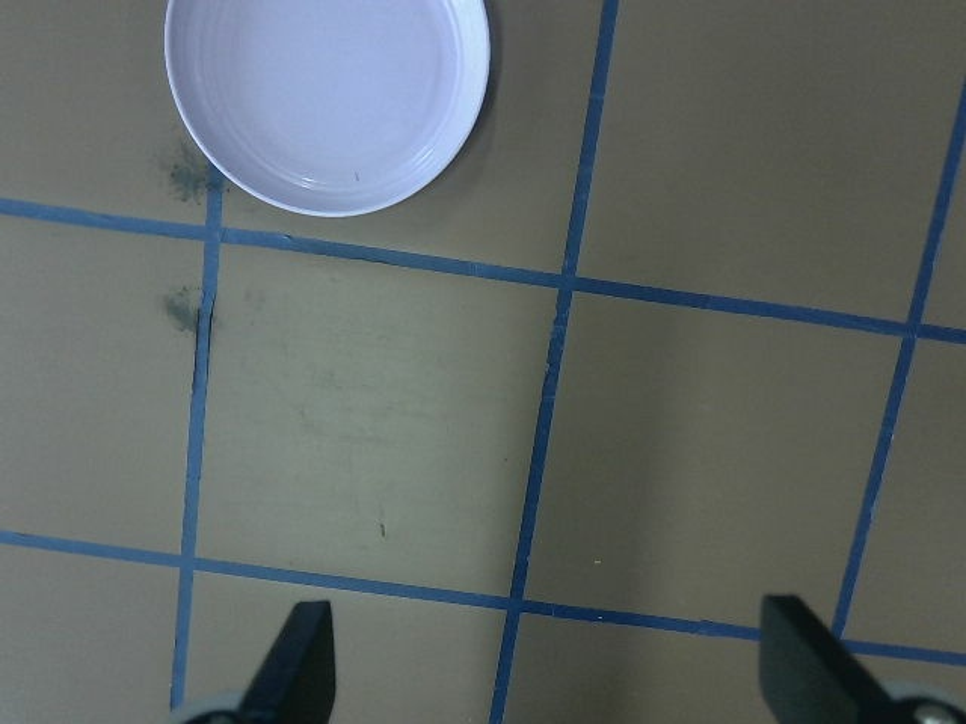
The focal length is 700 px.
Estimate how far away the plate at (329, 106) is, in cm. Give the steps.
Physical size ≈ 18.5 cm
Edges: (178, 108), (479, 108)
Apparent size = 479 - 178 = 301 px
Depth = focal length × physical size / apparent size = 700 × 18.5 / 301 = 43.0 cm
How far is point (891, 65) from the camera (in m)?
0.451
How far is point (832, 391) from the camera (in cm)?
48.7
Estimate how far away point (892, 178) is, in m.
0.463
